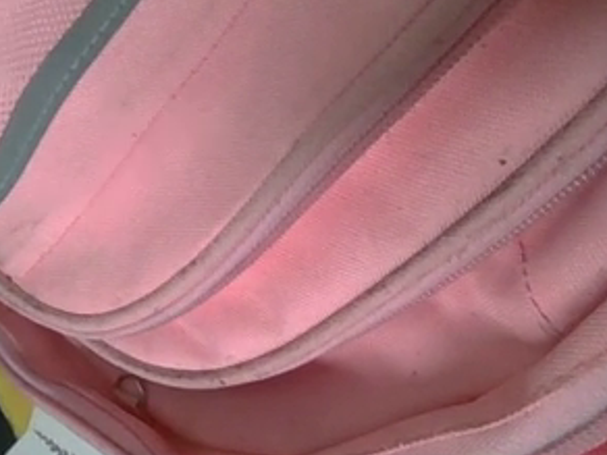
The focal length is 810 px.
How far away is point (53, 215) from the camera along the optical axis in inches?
7.62

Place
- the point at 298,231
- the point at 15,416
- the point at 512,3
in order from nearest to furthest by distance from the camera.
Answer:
the point at 512,3 → the point at 298,231 → the point at 15,416

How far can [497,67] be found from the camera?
0.144 metres

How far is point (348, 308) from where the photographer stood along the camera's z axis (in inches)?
6.91

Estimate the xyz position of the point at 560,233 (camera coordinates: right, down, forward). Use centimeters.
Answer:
(4.5, 0.1, 14.8)

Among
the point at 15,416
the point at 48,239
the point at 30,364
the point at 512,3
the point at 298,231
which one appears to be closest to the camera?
the point at 512,3

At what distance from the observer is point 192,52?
0.162 metres

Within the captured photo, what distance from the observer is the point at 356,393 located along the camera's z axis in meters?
0.181

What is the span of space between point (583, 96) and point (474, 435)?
2.48 inches

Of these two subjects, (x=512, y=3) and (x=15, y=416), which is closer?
(x=512, y=3)

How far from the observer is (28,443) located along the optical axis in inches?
12.61

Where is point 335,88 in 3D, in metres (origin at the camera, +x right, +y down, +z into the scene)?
(0.006, -0.026, 0.152)

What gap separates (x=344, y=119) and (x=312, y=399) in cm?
6.9

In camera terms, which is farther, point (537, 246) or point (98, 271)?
point (98, 271)

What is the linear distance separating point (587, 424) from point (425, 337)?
0.038 meters

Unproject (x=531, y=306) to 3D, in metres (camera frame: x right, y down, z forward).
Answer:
(0.042, 0.015, 0.154)

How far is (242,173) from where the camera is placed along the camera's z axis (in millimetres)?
166

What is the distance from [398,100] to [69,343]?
139mm

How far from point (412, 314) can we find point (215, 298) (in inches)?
1.78

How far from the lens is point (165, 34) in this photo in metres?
0.163

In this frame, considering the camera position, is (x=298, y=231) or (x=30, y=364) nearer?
(x=298, y=231)

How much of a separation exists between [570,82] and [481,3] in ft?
0.066

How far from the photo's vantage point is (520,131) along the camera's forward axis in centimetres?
14.6
